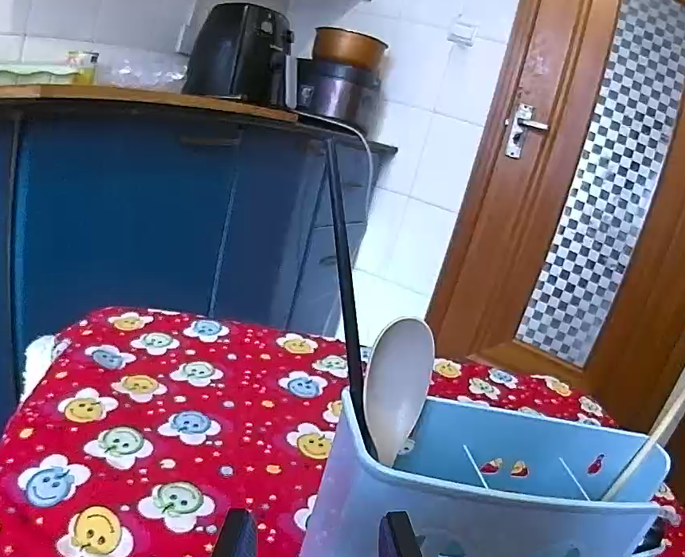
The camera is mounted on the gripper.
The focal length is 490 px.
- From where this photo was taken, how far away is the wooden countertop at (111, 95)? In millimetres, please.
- I'd say 575 millimetres.
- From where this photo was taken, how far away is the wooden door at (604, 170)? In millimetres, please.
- I'd say 1340 millimetres.
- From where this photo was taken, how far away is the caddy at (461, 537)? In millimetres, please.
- I'd say 161 millimetres.
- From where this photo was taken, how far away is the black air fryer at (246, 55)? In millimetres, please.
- I'd say 1111 millimetres.
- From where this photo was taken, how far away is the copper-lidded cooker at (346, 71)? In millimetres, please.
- I'd say 1382 millimetres.
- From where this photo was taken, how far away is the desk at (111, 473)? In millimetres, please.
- I'd say 244 millimetres.
